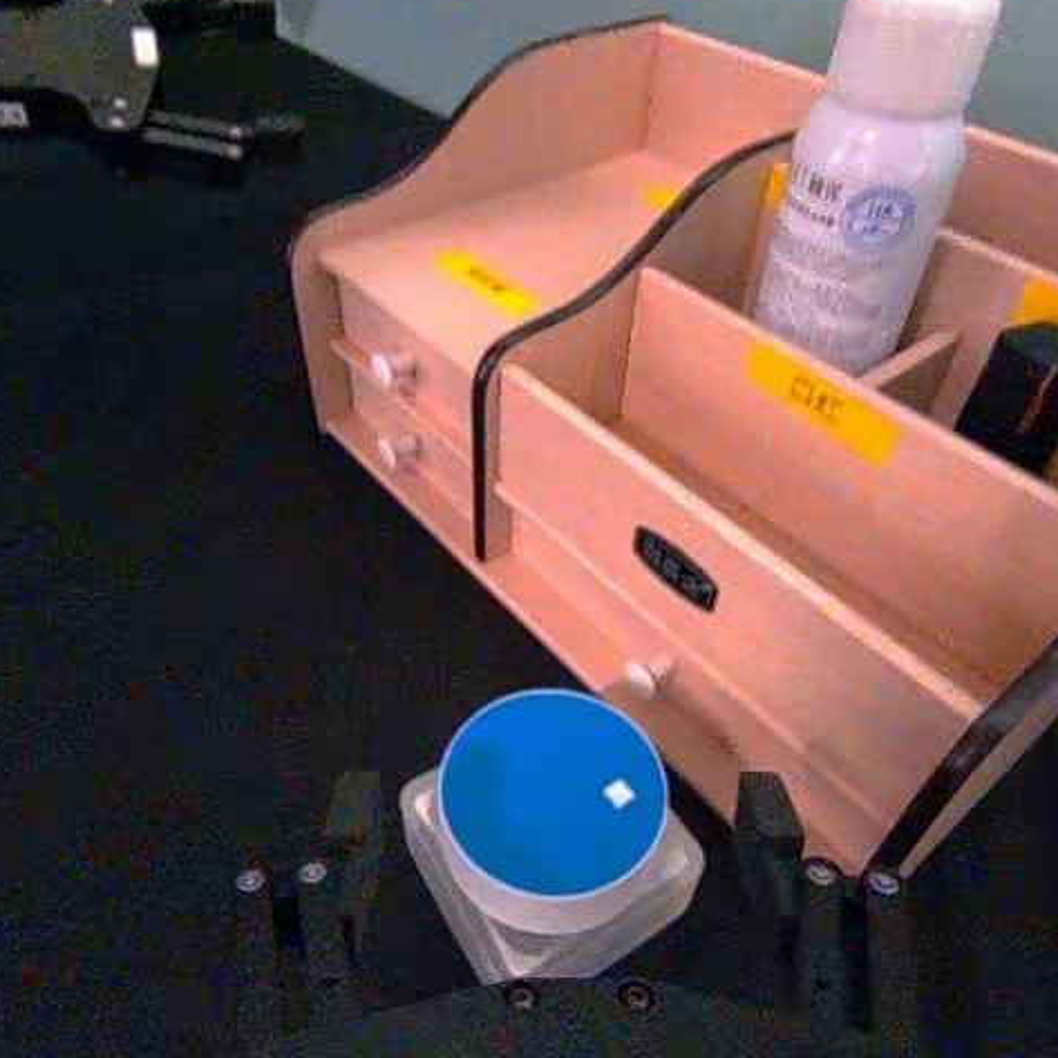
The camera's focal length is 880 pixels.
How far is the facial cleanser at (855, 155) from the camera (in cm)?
22.7
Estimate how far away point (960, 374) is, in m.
0.272
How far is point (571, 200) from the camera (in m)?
0.368
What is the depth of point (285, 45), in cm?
77.7
